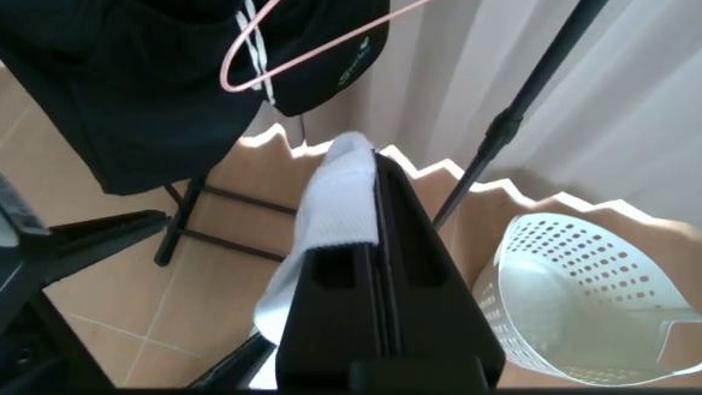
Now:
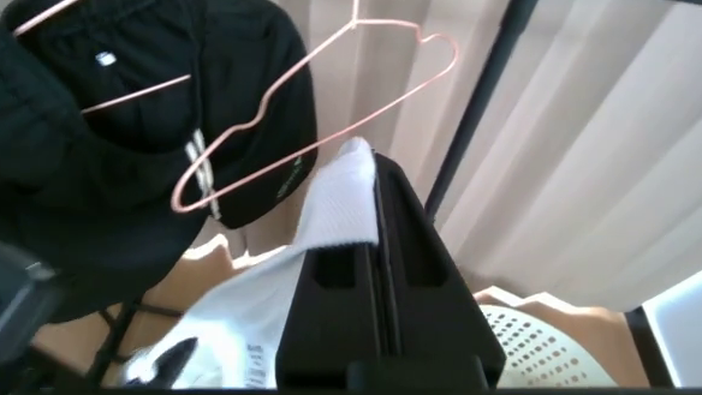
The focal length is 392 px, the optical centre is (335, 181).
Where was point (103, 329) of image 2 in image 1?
[173, 204]
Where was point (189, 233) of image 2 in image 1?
[244, 117]
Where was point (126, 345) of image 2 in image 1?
[193, 222]
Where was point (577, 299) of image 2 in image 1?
[656, 211]
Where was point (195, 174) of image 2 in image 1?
[246, 48]
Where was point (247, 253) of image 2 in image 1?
[305, 144]
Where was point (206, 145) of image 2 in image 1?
[257, 11]
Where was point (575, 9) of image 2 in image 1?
out of view
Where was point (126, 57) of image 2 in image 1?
out of view
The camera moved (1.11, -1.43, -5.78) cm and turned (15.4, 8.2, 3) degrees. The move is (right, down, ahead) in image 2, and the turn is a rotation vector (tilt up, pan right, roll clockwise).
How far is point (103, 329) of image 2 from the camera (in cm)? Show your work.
Match in image 1: (173, 204)
Lens distortion: small
Without the rotation = (173, 204) rotated by (-15.4, -8.2, -3) degrees = (95, 332)
Parallax in x = 95 - 103 = -8 px, too small to triangulate
Depth by eye ≈ 124.6 cm
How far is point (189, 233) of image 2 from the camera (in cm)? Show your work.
Match in image 1: (244, 117)
Lens distortion: small
Without the rotation = (244, 117) rotated by (-15.4, -8.2, -3) degrees = (182, 229)
Parallax in x = 182 - 189 = -7 px, too small to triangulate
Depth by eye ≈ 66.2 cm
